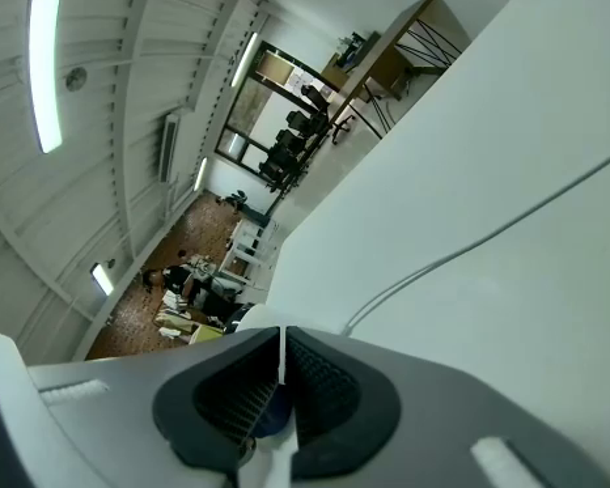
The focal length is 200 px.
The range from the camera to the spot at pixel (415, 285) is 0.160 m.
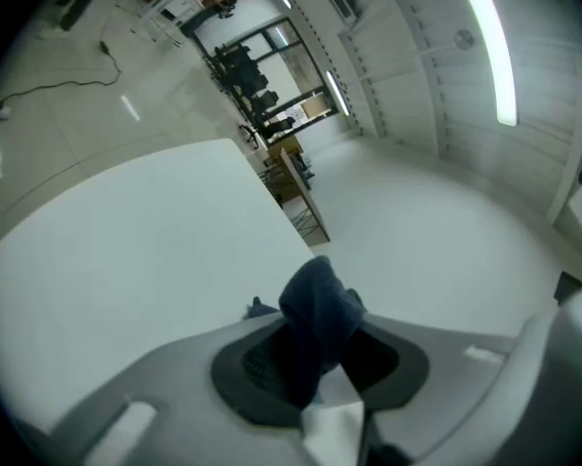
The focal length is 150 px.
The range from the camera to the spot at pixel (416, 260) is 0.965 m.
